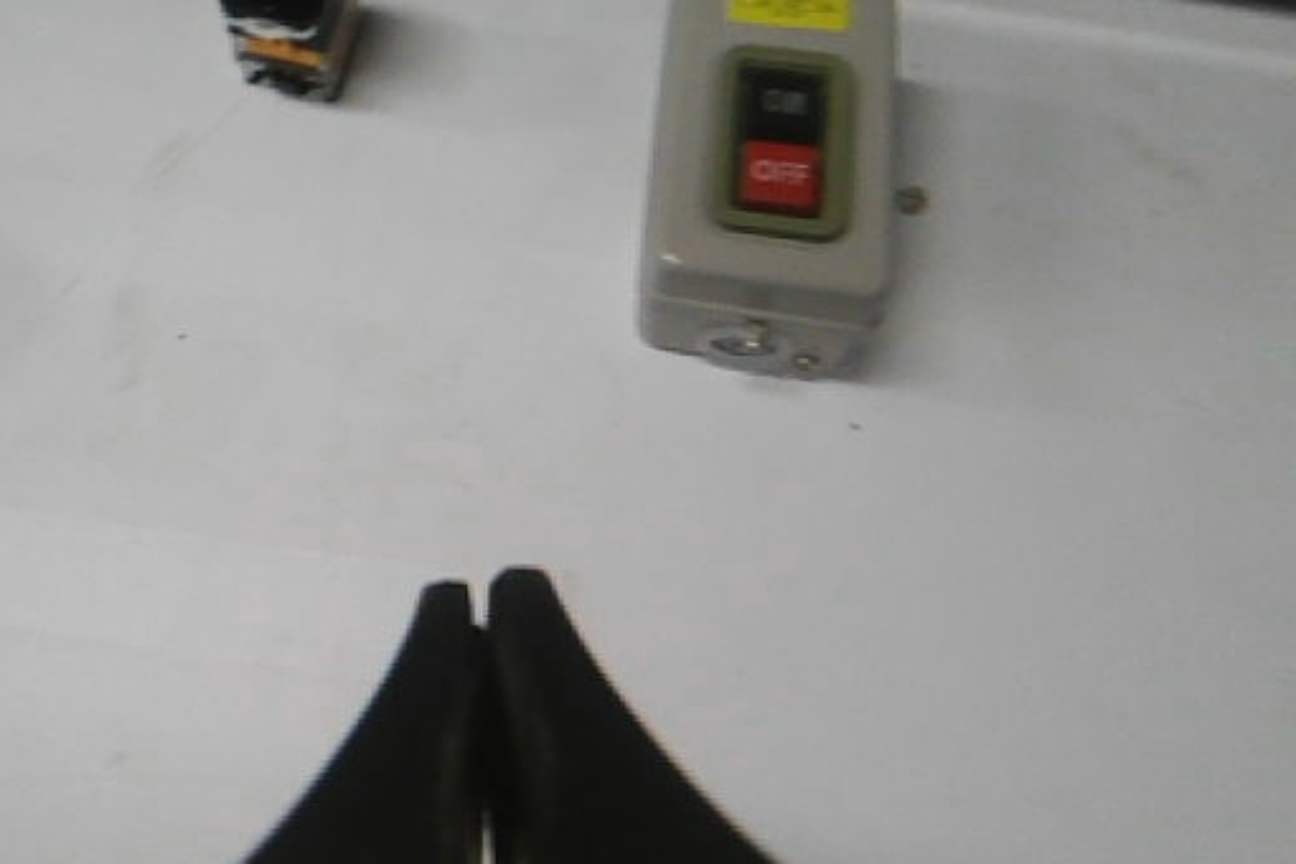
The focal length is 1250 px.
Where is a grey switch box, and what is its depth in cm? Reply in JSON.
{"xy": [773, 181], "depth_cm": 30.7}
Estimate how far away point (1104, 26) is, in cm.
39.6
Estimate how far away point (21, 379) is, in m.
0.339
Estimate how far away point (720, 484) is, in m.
0.329
